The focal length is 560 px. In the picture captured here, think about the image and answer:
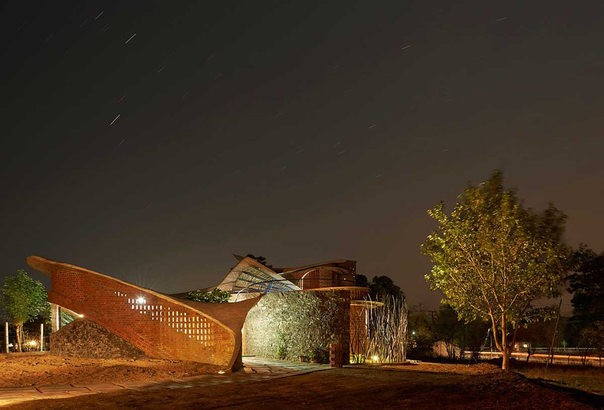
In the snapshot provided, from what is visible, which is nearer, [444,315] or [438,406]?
[438,406]

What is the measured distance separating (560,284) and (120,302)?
436 inches

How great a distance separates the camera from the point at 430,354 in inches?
920

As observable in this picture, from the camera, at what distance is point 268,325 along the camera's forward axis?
59.6 ft

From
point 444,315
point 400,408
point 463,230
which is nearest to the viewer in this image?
point 400,408

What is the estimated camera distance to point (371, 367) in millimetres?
14250

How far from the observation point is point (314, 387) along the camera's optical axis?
1033 cm

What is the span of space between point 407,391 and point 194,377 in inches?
193

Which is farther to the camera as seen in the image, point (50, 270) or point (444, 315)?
point (444, 315)

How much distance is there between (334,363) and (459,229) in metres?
5.08

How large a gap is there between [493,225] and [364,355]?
252 inches

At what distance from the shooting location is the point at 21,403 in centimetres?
819

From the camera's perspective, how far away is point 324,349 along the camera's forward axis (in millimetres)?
16594

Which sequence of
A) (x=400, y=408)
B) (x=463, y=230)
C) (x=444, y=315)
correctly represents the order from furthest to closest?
(x=444, y=315)
(x=463, y=230)
(x=400, y=408)

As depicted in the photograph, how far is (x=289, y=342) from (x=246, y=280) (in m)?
4.76

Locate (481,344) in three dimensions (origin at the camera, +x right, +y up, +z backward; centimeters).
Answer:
(1020, -794, -3152)

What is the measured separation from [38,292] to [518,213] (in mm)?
20339

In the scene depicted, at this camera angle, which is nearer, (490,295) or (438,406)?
(438,406)

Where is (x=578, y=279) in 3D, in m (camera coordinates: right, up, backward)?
(9.59, -2.56, -19.22)

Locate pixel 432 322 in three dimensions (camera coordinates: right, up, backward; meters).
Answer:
(6.78, -6.06, -28.80)

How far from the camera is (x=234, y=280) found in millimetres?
22375

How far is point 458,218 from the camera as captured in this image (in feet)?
42.5

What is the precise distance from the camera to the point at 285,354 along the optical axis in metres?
17.4
